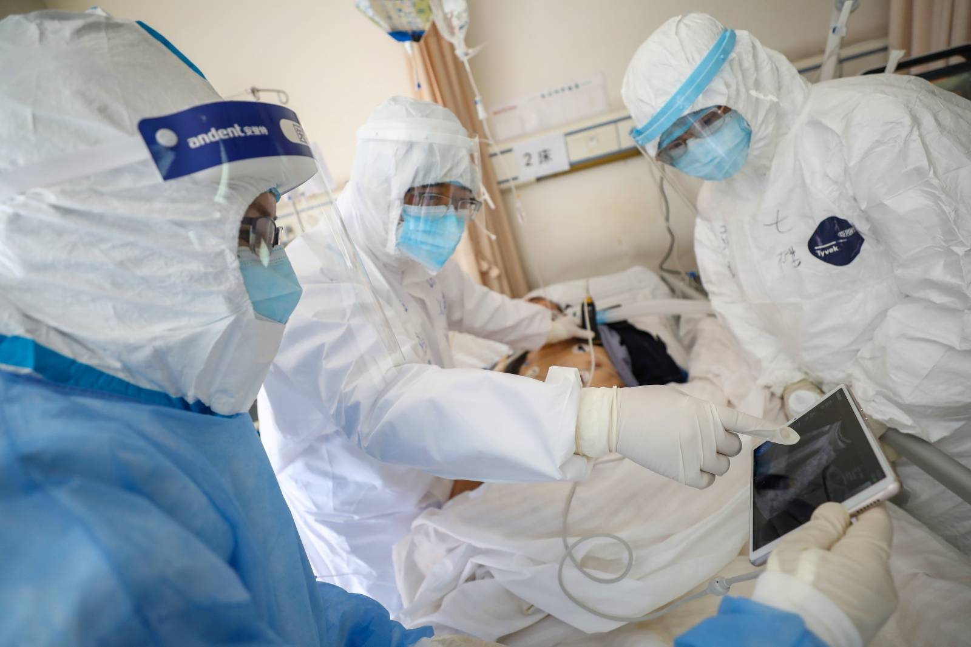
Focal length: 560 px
(1) Depth comparison between the latex glove located at <668, 430> and the clear face shield located at <697, 128>: which is farther? Answer in a sentence.
Solution: Comparing how far the latex glove located at <668, 430> and the clear face shield located at <697, 128> are from the camera, the farther is the clear face shield.
(2) Estimate how far from the lens the face shield headband located at <686, 91> is. [centimetres] Answer in a sentence.
Solution: The face shield headband located at <686, 91> lies at roughly 81.6 cm from the camera.
(3) Tell me how far into the scene the blue surgical mask located at <718, 150> sits, measured from the camera. [centimetres] Answer in a sentence.
Solution: From the lens, the blue surgical mask located at <718, 150> is about 84.4 cm away.
(4) Please tell me the depth of the surface at <113, 119> as seen from the camera. [centimetres] Answer in a sentence.
Solution: The depth at the surface at <113, 119> is 44.8 cm.
(5) Where along the depth axis is the surface at <422, 150>, counting from the camera? [centimetres] Answer in a sentence.
Solution: From the viewpoint of this photo, the surface at <422, 150> is 86.5 cm away.
